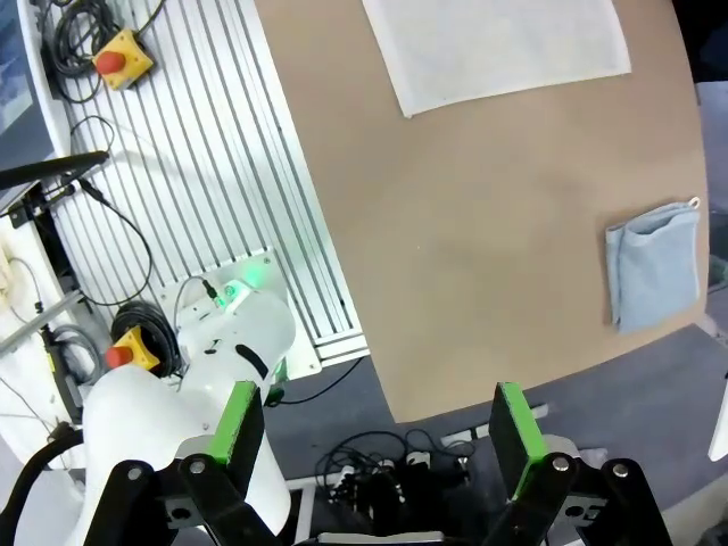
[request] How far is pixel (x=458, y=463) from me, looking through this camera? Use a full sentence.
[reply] From the lens, pixel (x=458, y=463) is about 1.778 m away.
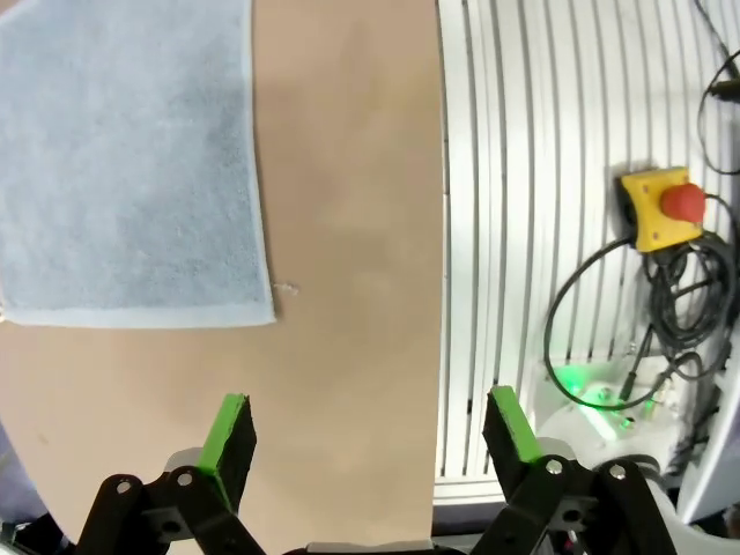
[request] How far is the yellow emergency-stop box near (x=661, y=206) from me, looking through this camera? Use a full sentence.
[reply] From the lens, the yellow emergency-stop box near (x=661, y=206) is about 0.339 m away.
